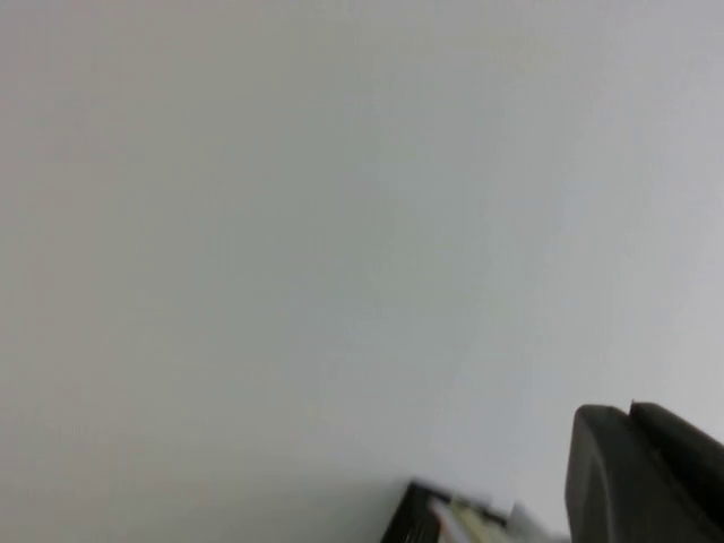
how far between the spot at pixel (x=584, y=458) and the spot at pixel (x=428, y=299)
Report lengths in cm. 47.0 centimeters.
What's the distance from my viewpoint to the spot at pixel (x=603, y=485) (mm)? 97 millimeters.
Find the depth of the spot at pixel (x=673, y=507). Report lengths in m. 0.081 meters.
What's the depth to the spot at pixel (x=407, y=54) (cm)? 53.8 centimeters.
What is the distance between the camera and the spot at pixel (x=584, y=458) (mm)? 109 millimeters.
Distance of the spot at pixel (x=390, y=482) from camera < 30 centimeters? No.
